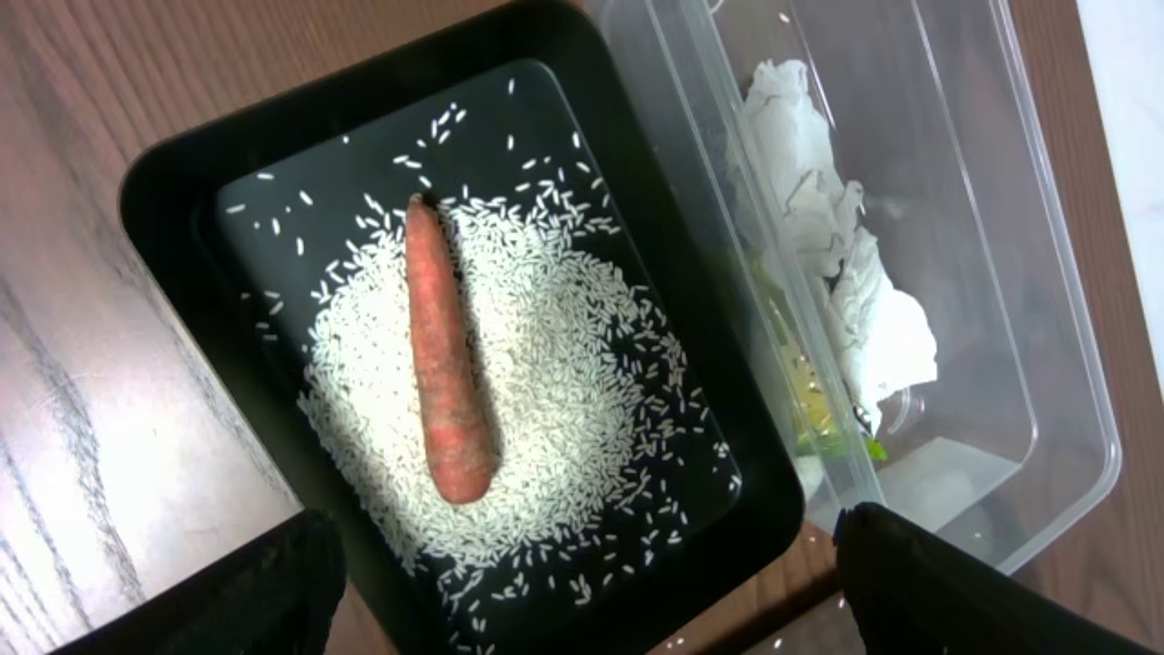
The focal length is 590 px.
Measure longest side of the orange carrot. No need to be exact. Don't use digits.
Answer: twelve centimetres
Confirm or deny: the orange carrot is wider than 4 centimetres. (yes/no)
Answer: no
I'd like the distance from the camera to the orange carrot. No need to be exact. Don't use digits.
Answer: twenty-five centimetres
